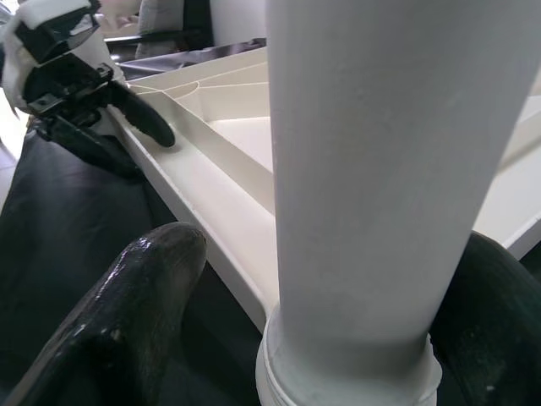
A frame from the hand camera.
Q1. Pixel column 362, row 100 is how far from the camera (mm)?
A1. Relative to the camera, pixel column 362, row 100 sits at a depth of 49 mm.

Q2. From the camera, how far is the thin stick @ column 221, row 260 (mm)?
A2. I can't find the thin stick in this picture.

